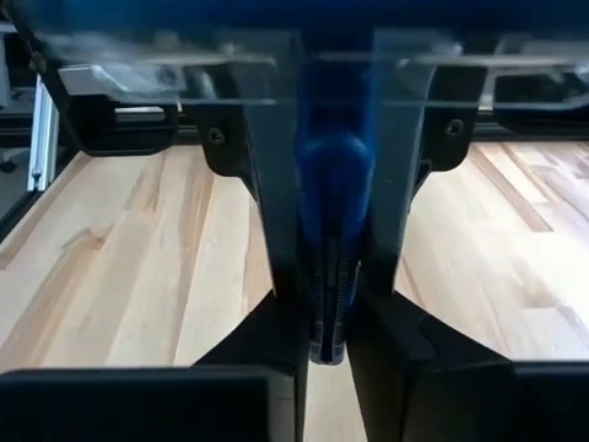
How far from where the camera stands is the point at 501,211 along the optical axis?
423mm

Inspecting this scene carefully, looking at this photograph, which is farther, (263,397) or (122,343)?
(122,343)

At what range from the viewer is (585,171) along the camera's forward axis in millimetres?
494

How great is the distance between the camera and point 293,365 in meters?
0.058

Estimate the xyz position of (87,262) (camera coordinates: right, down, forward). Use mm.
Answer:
(-183, 36, 352)

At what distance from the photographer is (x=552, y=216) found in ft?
1.362

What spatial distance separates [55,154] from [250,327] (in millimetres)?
499

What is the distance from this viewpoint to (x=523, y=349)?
0.284 m

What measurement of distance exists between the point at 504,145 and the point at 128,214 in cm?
49.4

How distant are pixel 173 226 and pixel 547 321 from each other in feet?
1.099

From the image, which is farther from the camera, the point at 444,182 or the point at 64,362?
the point at 444,182

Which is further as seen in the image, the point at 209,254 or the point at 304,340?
the point at 209,254

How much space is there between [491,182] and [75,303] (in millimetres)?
449

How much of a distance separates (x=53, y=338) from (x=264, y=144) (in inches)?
11.50

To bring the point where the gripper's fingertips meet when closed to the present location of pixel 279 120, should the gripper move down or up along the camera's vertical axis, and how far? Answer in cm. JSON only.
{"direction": "up", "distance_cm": 3.5}

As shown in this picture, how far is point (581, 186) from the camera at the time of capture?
0.466 metres

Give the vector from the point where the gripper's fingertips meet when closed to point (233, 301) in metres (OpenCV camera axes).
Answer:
(-0.059, 0.046, 0.208)

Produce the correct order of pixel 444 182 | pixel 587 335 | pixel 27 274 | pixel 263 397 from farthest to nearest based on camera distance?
pixel 444 182 → pixel 27 274 → pixel 587 335 → pixel 263 397

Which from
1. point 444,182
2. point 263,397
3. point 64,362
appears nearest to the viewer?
point 263,397

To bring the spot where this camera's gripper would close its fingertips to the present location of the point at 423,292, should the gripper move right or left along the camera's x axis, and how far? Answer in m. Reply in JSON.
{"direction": "right", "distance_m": 0.096}

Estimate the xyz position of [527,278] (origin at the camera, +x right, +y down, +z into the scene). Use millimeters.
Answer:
(201, 49, 342)

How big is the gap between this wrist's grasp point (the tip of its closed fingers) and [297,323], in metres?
0.039

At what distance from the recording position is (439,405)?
50 millimetres

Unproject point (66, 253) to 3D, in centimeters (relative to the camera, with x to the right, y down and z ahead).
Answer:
(-20.7, 3.0, 36.1)

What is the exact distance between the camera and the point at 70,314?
304 millimetres

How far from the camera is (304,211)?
0.228 feet

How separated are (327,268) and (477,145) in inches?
21.45
